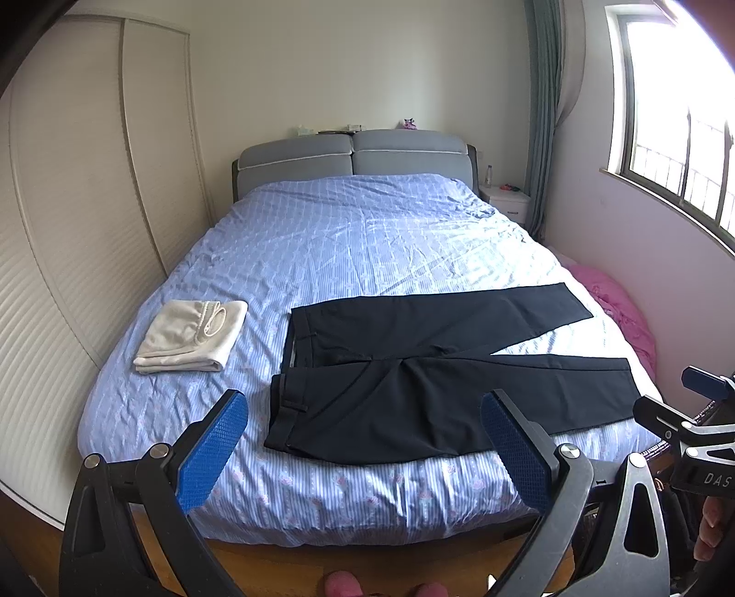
point (353,430) distance from viewpoint - 49.0cm.
est. distance the bed seen at (368,238) to point (339,225) - 20.1cm.
range point (212,296) to point (161,369) - 32.5cm.
line length point (474,316) to point (470,106) - 212.5cm.
the bed seen at (368,238) distance from viewpoint - 111.5cm.
point (353,430) distance from point (433,121) - 236.4cm.
